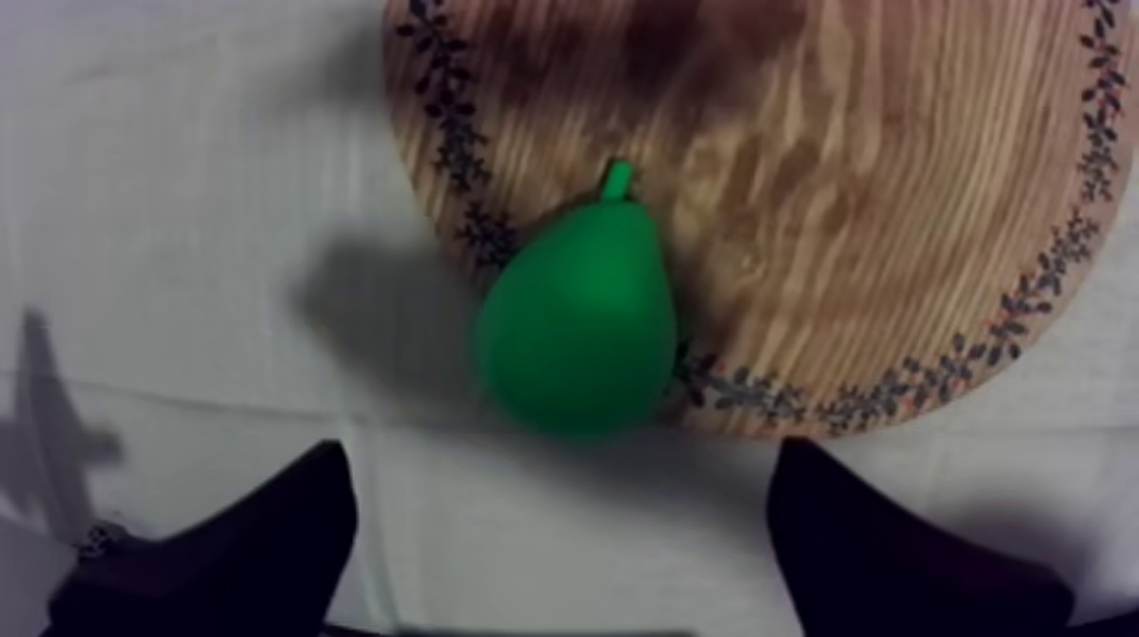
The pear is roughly 6.1 centimeters across.
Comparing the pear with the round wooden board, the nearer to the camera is the pear.
